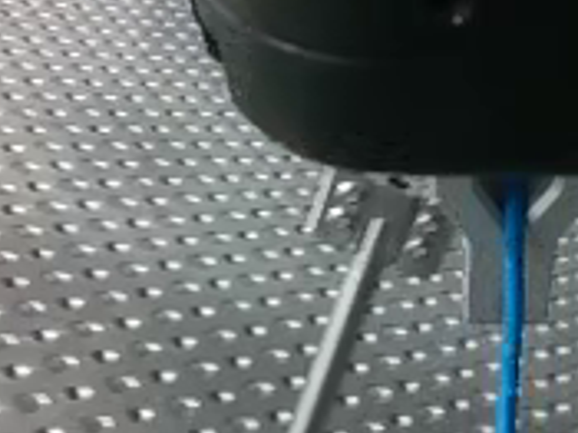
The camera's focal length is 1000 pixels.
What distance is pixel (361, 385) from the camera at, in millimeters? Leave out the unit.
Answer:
359
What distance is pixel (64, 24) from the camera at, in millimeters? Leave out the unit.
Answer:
548
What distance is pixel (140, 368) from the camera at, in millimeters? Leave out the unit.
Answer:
339
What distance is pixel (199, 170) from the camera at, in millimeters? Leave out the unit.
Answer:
459
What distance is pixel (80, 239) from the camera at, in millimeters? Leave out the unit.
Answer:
391
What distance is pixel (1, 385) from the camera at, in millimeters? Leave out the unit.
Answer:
318
